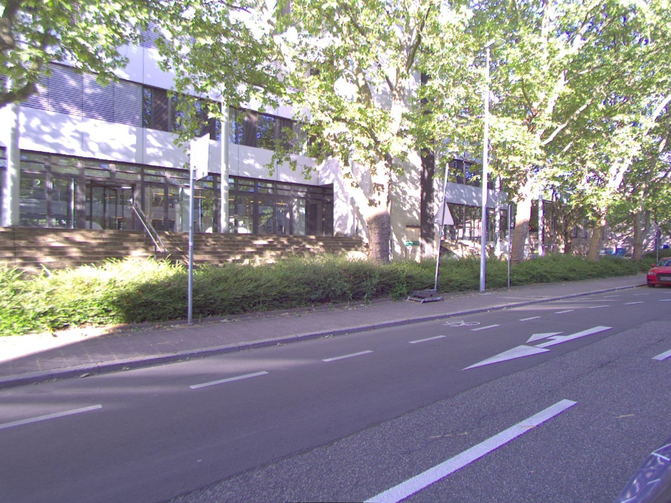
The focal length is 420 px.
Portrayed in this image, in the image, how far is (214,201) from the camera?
22295 millimetres

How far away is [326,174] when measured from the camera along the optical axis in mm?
25764

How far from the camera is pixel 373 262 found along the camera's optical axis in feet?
38.6

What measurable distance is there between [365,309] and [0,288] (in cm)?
731

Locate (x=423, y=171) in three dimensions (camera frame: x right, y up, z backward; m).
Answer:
(5.38, 4.70, -25.54)

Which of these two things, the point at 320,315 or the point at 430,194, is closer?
the point at 320,315

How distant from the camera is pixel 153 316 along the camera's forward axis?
7.99 meters

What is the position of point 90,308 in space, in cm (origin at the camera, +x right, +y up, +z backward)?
(-432, -97, -731)

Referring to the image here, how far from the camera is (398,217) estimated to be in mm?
24043

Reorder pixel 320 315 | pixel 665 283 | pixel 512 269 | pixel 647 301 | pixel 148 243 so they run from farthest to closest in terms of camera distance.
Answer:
pixel 665 283 → pixel 512 269 → pixel 148 243 → pixel 647 301 → pixel 320 315

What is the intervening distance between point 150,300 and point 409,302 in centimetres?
677

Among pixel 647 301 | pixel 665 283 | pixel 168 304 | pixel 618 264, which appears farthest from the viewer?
pixel 618 264

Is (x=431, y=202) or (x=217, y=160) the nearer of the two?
(x=217, y=160)

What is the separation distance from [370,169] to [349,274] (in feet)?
12.0

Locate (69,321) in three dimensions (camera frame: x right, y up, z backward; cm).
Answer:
(-459, -116, -714)

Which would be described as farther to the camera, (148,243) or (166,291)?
(148,243)

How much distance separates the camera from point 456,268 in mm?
15281

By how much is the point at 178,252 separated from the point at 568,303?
13.1 metres

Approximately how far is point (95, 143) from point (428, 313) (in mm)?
16616

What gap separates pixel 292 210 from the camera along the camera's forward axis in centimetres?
2865

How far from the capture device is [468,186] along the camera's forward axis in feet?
121

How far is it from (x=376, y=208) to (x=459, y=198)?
25.5m

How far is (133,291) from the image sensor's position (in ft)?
26.3
